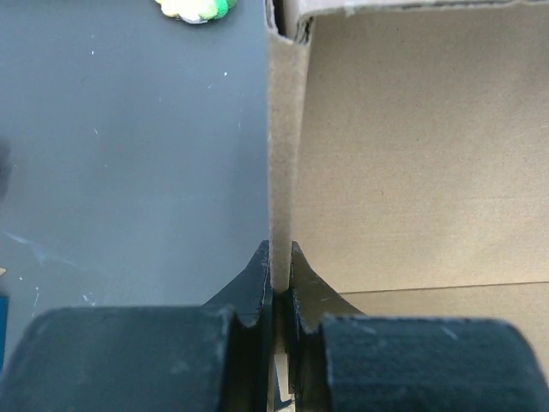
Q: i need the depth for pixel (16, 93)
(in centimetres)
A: 24.5 centimetres
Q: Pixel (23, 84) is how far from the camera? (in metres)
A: 0.248 metres
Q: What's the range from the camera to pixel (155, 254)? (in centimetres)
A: 23.6 centimetres
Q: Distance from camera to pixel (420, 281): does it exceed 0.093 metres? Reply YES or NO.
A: YES
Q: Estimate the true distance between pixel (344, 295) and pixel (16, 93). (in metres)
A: 0.275 metres
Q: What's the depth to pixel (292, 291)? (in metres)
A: 0.090 metres
